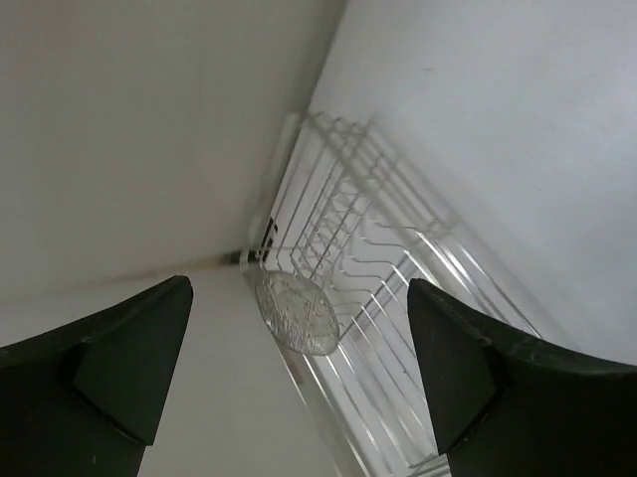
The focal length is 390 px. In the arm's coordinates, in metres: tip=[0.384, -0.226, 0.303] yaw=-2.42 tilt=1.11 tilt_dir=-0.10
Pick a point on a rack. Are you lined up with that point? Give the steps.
Rack: pixel (398, 248)
Going straight down, the gripper lands at: (593, 226)
Offset right in the picture ~ -0.212 m
Offset up in the picture ~ -0.052 m
Picture right, in the arm's axes = (cos(yaw), sin(yaw)) = (cos(-2.42), sin(-2.42)) = (-0.751, -0.661)
Picture up, in the arm's axes = (-sin(yaw), cos(yaw)) = (0.661, -0.751)
Move = offset right * picture right + offset up * picture up = -0.212 * (-0.751, -0.661) + (-0.052) * (0.661, -0.751) = (0.125, 0.179) m
Goal = tip + move = (0.384, -0.226) + (0.125, 0.179) = (0.509, -0.047) m
Length of the move = sqrt(0.125**2 + 0.179**2) = 0.218 m
Lined up (within 0.02 m)? 0.218 >= 0.02, so no
